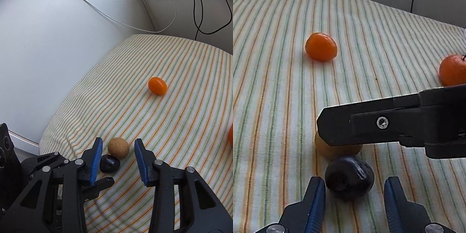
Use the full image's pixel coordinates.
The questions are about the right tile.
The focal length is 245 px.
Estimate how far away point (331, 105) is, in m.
0.177
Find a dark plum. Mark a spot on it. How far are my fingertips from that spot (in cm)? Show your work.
Where the fingertips would meet: pixel (354, 183), depth ≈ 13.1 cm
Dark plum: pixel (348, 177), depth ≈ 12.0 cm
Forward = object depth - fingertip depth = 12.0 - 13.1 = -1.1 cm
Right of the fingertips ≈ -0.3 cm
Down from the fingertips ≈ -0.6 cm
Straight-line distance = √(forward² + right² + down²) = √((-1.1)² + (-0.3)² + (-0.6)²) = 1.3 cm
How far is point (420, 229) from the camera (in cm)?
7.8
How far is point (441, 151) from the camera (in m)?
0.067
